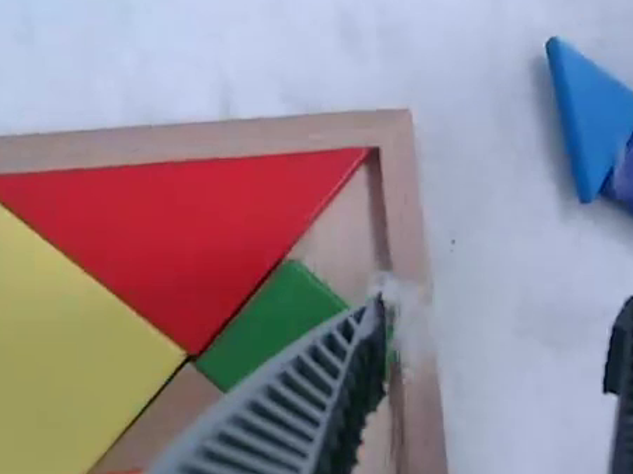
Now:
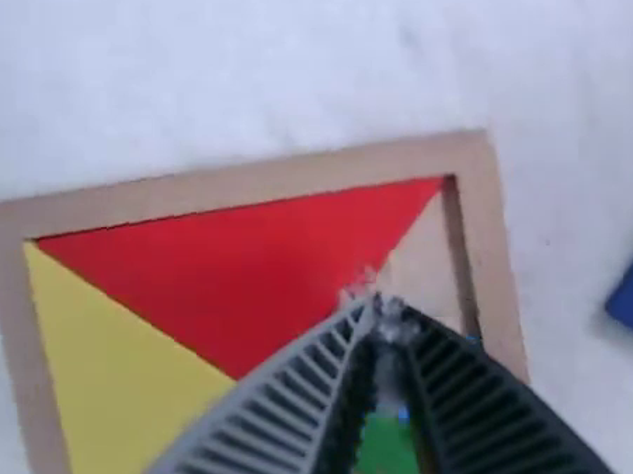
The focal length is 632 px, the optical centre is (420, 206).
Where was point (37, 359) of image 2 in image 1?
out of view
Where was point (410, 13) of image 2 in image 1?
[346, 11]
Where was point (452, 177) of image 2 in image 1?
[376, 150]
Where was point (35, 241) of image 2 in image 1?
out of view
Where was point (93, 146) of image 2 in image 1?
[45, 105]
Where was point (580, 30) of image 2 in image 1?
[492, 37]
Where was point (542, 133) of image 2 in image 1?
[457, 122]
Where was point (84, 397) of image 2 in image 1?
[9, 336]
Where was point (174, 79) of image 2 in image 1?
[128, 50]
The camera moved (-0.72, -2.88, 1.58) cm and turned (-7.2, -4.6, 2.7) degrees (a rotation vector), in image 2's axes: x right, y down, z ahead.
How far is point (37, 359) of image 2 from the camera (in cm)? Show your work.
Match in image 1: out of view, so can't triangulate
Depth ≈ 14.8 cm
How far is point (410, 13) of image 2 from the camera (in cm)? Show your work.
Match in image 1: (346, 11)
Lens distortion: small
With the camera's turn undone = (346, 11) rotated by (7.2, 4.6, -2.7) degrees = (383, -76)
Parallax in y = -76 − 13 = -89 px
Pixels from centre = -76 − 206 = -282 px
Depth = (focal length × move down − pixels from centre × move ahead) ÷ parallax = (632 × (-2.88) − (-282) × 1.58) ÷ (-89) = (-1820.16 − (-445.56)) ÷ (-89) = -1374.6 ÷ (-89) = 15.4 cm
